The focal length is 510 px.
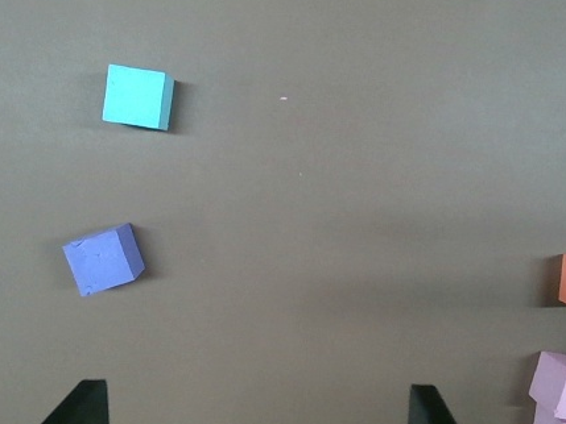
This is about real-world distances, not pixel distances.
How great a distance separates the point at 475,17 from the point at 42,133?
0.525m

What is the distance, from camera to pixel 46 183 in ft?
1.976

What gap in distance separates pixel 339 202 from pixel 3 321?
0.433 metres

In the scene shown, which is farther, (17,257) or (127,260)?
(17,257)

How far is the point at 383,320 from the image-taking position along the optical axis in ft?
2.105

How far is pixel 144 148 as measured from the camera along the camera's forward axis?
603mm

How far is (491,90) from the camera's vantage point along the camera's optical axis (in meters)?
0.613

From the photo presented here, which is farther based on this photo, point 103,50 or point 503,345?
point 503,345

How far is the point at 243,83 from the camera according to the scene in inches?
23.58

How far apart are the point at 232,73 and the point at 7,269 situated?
1.169 feet

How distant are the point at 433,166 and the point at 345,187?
0.366ft

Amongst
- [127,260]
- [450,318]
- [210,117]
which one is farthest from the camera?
[450,318]

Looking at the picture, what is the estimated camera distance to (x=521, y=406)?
2.184 ft

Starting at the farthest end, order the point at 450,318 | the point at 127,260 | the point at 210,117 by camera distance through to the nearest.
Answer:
the point at 450,318 > the point at 210,117 > the point at 127,260

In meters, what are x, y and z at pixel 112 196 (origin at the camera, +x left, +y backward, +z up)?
(0.201, -0.608, 0.018)

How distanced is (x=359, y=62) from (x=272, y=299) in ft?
0.998

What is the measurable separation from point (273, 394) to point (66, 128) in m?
0.410

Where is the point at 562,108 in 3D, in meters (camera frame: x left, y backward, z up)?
(-0.344, -0.620, 0.127)

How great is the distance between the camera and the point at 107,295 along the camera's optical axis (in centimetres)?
62.2

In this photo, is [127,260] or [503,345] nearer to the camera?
[127,260]

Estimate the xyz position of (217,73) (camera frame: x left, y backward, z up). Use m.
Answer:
(0.076, -0.596, 0.161)

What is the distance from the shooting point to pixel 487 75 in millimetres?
611

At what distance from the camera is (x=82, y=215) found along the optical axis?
609mm
